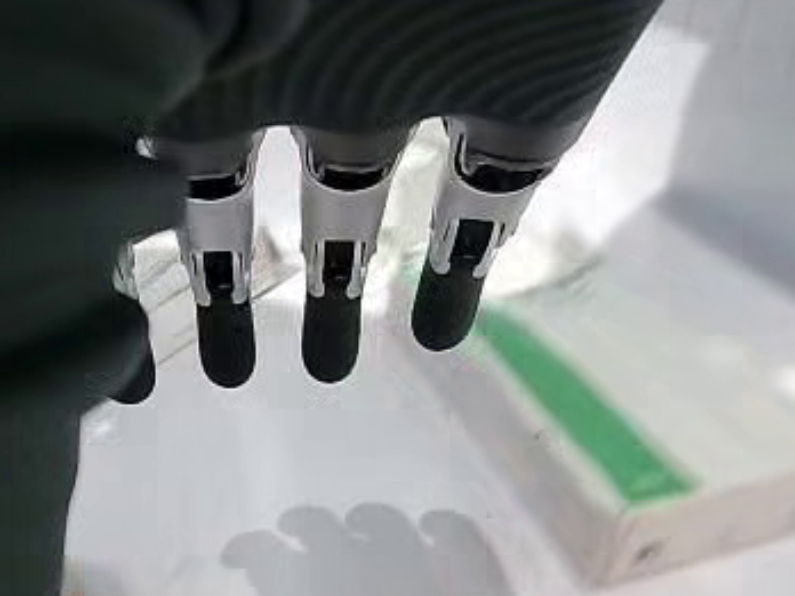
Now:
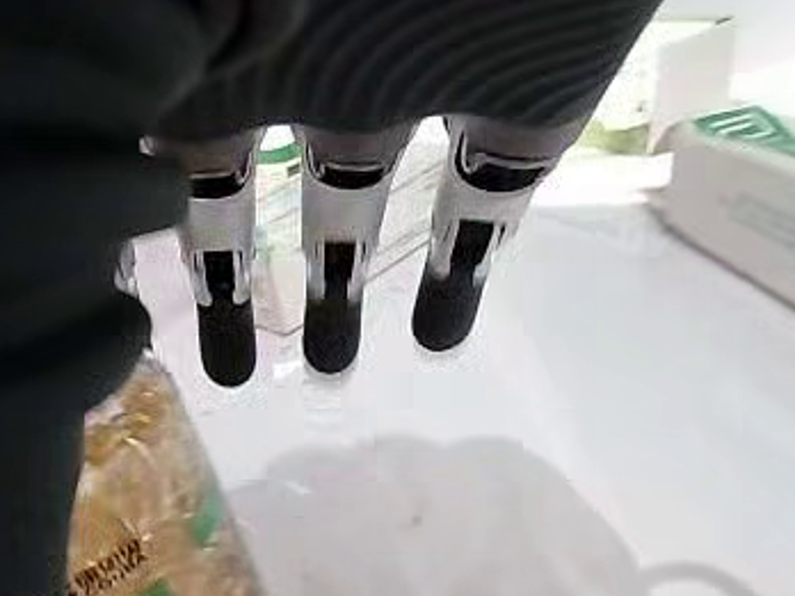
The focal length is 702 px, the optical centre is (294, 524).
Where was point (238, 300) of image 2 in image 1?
on the gripper
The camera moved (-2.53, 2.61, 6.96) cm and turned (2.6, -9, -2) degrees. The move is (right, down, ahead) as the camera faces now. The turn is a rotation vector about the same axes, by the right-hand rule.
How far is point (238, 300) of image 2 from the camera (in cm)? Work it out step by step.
In image 1: it moves with the camera, so can't triangulate
Depth by eye ≈ 12.4 cm
